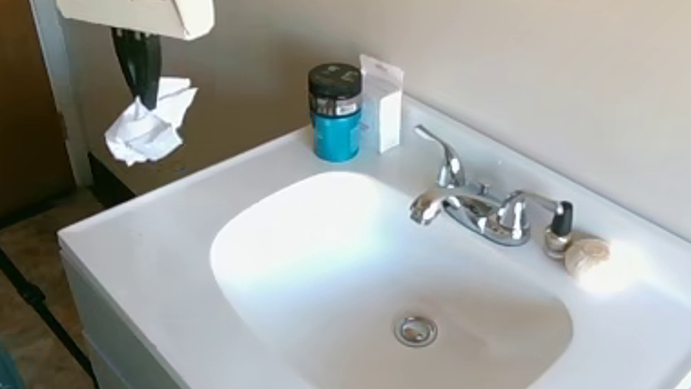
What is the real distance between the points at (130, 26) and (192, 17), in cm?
8.8
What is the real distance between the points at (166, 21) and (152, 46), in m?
0.064
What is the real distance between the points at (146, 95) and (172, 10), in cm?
12.5
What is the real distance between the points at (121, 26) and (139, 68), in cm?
4.8
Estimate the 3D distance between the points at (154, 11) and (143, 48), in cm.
5.6
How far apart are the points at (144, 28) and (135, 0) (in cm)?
2.8
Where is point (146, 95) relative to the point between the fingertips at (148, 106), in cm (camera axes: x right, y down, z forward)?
0.5, -1.0, -2.1
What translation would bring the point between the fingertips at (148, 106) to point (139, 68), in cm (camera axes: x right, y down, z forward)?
0.2, -3.8, -3.5
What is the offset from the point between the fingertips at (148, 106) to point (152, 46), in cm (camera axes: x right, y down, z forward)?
1.8, -6.1, -4.2
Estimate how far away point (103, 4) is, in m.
0.761
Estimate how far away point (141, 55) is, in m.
0.774
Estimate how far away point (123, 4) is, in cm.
74.6
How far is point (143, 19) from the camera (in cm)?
74.0
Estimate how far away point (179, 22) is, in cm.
71.6
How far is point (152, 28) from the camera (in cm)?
73.9
